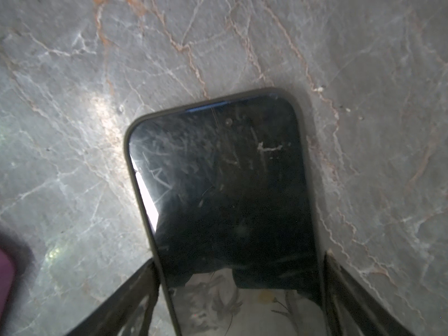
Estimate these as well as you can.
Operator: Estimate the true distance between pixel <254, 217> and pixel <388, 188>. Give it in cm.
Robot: 6.6cm
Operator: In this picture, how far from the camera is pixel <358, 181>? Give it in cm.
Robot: 8.6cm
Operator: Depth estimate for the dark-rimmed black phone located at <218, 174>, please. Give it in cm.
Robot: 8.0cm
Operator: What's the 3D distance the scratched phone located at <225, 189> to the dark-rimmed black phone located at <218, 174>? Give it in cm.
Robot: 0.7cm
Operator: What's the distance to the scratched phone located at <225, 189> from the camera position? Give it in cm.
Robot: 8.1cm
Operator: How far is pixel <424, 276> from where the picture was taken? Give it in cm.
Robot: 9.1cm
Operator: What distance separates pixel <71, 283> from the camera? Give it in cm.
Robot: 10.8cm
